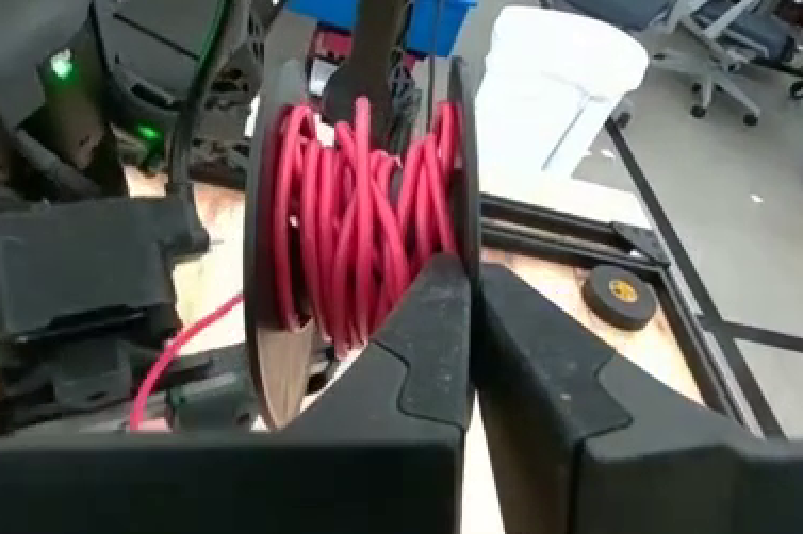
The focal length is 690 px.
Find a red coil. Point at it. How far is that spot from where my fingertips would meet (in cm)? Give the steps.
Where the fingertips would meet: pixel (472, 287), depth ≈ 10.9 cm
Red coil: pixel (371, 230), depth ≈ 11.2 cm
Forward = object depth - fingertip depth = 11.2 - 10.9 = 0.3 cm
Right of the fingertips ≈ -1.6 cm
Down from the fingertips ≈ -0.9 cm
Straight-line distance = √(forward² + right² + down²) = √(0.3² + (-1.6)² + (-0.9)²) = 1.9 cm
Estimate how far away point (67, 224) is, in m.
0.188
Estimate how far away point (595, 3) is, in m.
2.651
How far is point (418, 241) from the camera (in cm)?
11.2
